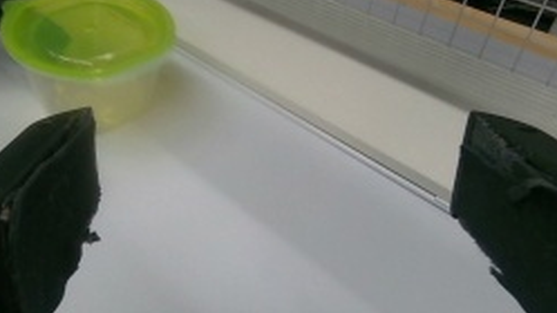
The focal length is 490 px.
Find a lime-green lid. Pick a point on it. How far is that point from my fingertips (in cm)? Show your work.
Where the fingertips would meet: at (265, 144), depth ≈ 11.2 cm
Lime-green lid: at (83, 32), depth ≈ 34.0 cm
Ahead = object depth - fingertip depth = 34.0 - 11.2 = 22.8 cm
Right of the fingertips ≈ -10.9 cm
Down from the fingertips ≈ -6.5 cm
Straight-line distance = √(ahead² + right² + down²) = √(22.8² + (-10.9)² + (-6.5)²) = 26.1 cm
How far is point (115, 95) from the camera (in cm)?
30.8
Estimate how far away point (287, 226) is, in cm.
26.6
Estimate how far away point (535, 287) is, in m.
0.075
